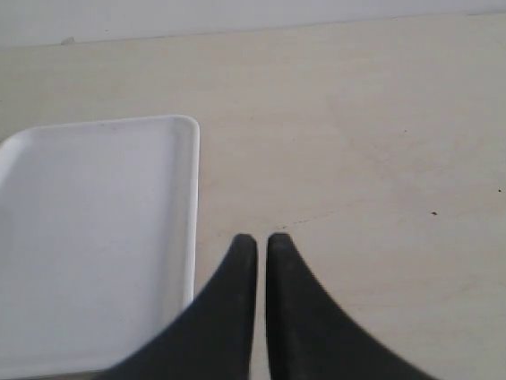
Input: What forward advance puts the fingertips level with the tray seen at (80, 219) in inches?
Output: About 8.5 in.
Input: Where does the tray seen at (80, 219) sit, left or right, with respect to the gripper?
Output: Left.
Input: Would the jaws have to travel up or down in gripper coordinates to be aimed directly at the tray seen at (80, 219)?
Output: Down.
